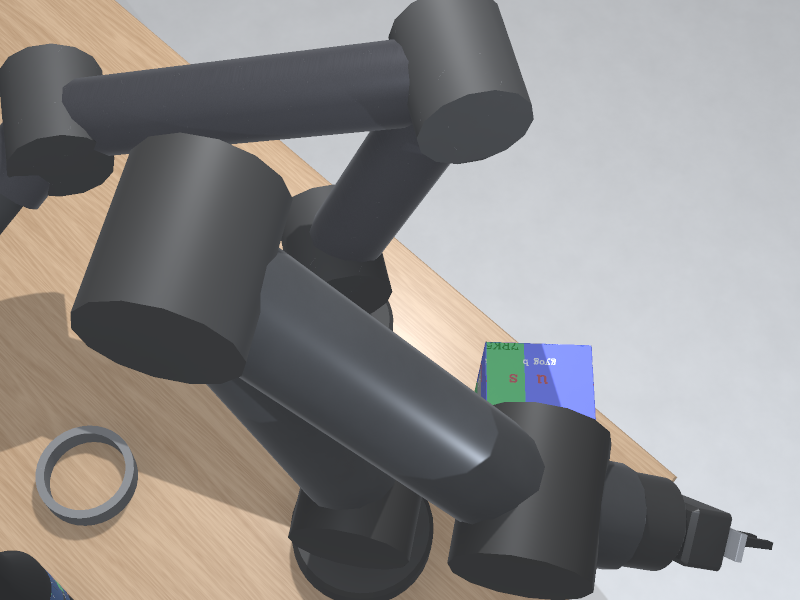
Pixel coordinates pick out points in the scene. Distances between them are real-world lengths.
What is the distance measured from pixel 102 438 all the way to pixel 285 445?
38.5 centimetres

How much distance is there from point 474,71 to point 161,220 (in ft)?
0.93

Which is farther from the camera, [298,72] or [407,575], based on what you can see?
[407,575]

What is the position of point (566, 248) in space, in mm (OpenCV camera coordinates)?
(286, -88, 2004)

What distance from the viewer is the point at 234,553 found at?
3.593ft

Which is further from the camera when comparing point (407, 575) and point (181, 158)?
point (407, 575)

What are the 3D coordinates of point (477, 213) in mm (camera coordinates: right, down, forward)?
(135, -151, 2031)

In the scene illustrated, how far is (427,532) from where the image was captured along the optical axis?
1.07 metres

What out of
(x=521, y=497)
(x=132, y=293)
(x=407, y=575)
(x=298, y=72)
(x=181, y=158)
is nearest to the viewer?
(x=132, y=293)

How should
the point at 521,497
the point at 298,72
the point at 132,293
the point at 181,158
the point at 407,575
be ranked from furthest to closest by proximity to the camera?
the point at 407,575 → the point at 298,72 → the point at 521,497 → the point at 181,158 → the point at 132,293

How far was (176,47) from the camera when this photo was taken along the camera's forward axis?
2.18 meters

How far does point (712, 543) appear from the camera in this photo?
83.7 cm

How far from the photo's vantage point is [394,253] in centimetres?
124.9

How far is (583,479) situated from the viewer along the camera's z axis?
0.79 m

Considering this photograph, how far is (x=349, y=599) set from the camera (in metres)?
1.05

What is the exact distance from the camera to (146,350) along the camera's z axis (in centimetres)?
66.0

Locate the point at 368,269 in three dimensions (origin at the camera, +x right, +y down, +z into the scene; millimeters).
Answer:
(-27, -26, 1009)

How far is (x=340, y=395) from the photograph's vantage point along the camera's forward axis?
0.70 metres

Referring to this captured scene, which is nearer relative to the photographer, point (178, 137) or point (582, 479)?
point (178, 137)

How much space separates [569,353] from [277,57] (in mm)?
361

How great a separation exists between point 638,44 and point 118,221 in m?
1.74

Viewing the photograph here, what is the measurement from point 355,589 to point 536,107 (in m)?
1.28

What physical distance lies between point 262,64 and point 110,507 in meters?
0.45
